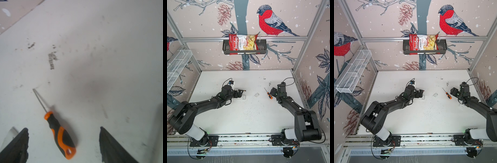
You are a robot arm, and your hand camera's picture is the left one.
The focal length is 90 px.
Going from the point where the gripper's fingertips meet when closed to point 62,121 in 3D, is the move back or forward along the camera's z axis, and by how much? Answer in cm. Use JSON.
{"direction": "forward", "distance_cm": 8.5}

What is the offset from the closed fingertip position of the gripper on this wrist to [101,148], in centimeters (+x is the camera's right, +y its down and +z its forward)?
(3.7, 1.1, 0.1)

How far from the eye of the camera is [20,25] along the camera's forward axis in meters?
0.29

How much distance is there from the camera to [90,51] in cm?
20.5

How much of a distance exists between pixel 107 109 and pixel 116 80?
0.05m

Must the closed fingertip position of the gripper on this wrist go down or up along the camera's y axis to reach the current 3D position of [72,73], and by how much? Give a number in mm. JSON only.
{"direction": "up", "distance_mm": 66}

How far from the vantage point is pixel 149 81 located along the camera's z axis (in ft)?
0.56

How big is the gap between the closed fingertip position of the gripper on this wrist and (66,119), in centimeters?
8.8

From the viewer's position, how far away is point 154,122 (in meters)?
0.16

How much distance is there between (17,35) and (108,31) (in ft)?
0.94

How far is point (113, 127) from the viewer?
0.533ft

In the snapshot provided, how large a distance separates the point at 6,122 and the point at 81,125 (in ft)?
0.62

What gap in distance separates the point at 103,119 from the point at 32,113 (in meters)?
0.15

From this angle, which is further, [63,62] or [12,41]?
[12,41]

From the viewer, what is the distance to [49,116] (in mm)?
172

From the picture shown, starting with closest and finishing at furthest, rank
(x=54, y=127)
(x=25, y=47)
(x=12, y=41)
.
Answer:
(x=54, y=127), (x=25, y=47), (x=12, y=41)

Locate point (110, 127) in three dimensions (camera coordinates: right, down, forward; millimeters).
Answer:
(45, 71, 163)

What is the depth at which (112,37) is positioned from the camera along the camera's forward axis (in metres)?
0.20

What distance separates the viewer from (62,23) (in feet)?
0.80

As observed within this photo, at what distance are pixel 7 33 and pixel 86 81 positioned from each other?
344mm

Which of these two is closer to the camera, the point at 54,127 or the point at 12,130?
the point at 54,127

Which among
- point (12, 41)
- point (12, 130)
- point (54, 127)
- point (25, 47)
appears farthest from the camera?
point (12, 41)

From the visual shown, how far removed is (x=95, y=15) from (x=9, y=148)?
0.27 meters

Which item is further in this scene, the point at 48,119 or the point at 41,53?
the point at 41,53

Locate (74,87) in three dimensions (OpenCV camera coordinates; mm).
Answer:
(-17, 11, 191)

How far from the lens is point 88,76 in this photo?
0.630 feet

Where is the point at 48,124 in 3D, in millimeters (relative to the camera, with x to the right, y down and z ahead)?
(-69, 84, 181)
